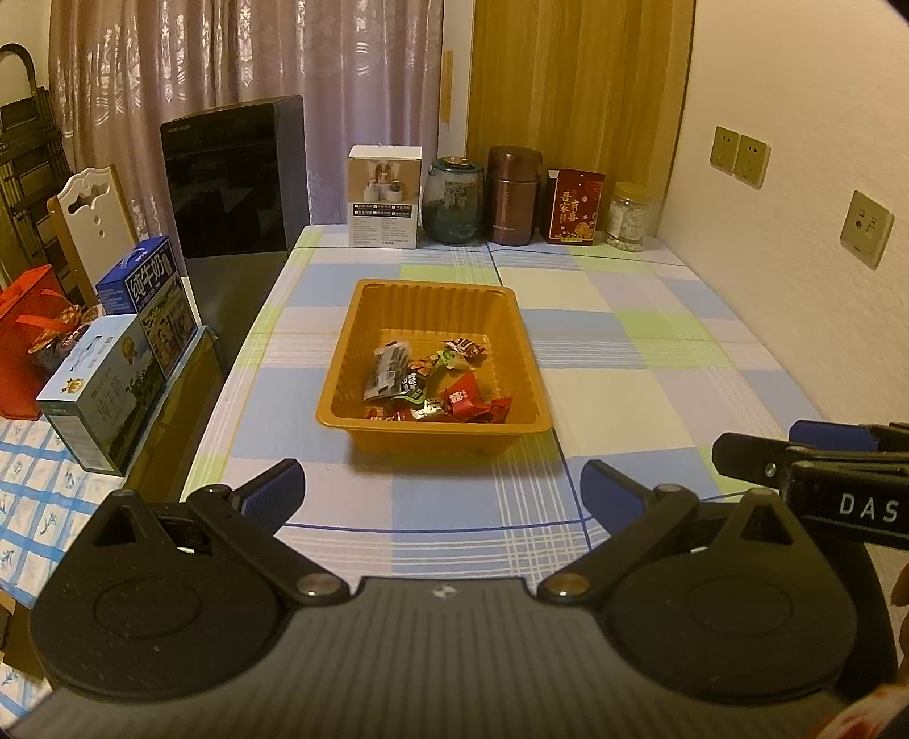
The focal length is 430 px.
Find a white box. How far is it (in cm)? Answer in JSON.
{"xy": [383, 175], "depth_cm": 71.3}
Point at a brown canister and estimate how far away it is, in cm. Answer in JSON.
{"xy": [512, 173], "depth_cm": 76.5}
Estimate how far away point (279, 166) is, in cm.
85.3
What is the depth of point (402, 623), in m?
0.052
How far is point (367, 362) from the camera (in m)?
0.516
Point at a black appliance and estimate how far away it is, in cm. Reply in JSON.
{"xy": [234, 162], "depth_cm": 82.7}
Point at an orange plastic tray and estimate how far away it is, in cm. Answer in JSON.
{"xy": [424, 314], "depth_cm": 58.4}
